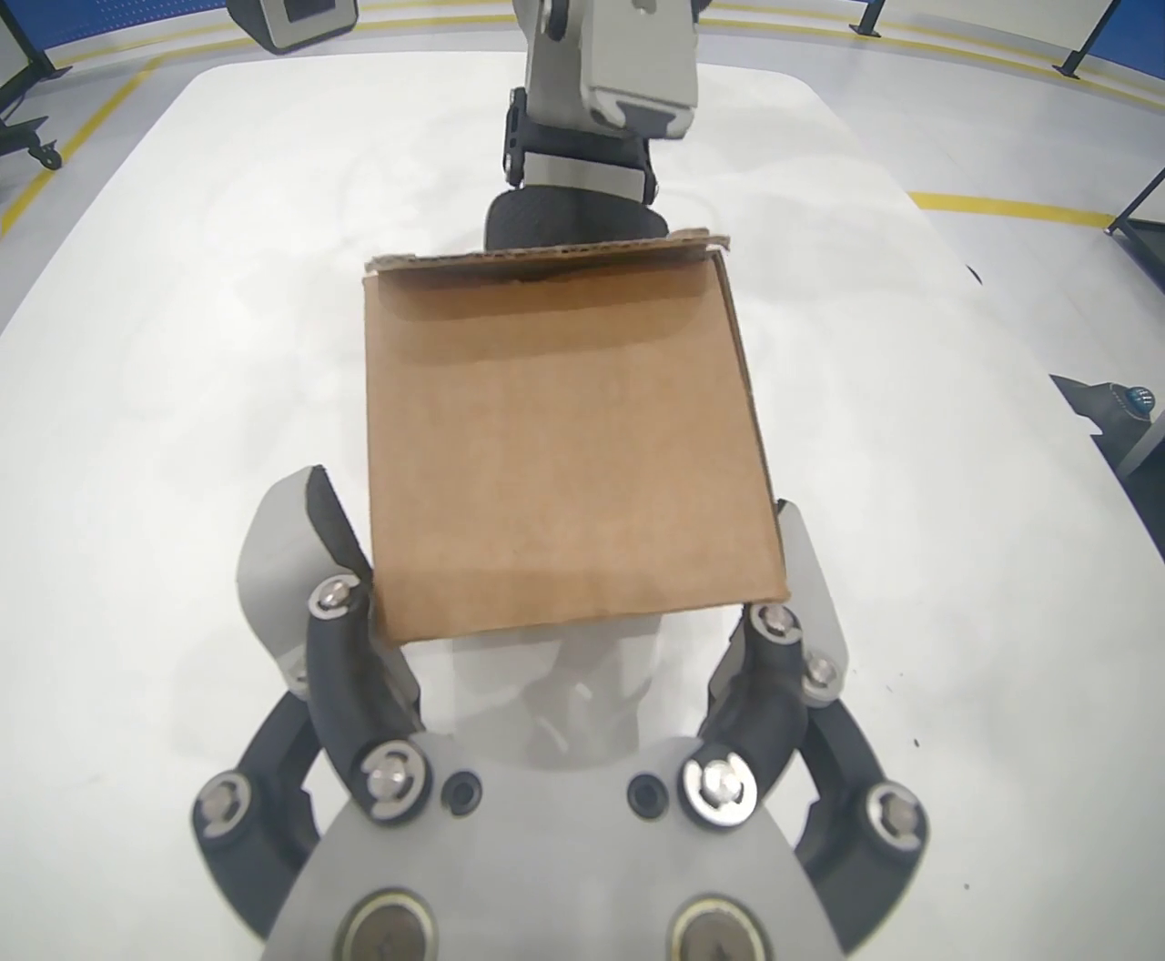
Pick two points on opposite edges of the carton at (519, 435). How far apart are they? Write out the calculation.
Real size ≈ 8.6 cm
Opposite edges: (368, 452), (756, 409)
Size in the image = √((756 - 368)² + (452 - 409)²) = 390 px
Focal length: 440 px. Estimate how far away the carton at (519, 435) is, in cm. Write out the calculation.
Depth = focal length × real size / size in the image = 440 × 8.6 / 390 = 9.7 cm
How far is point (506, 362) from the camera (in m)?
0.099
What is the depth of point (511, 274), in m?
0.101
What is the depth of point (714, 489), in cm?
8.9
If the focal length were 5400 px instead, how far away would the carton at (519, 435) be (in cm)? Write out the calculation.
Depth = focal length × real size / size in the image = 5400 × 8.6 / 390 = 119.1 cm
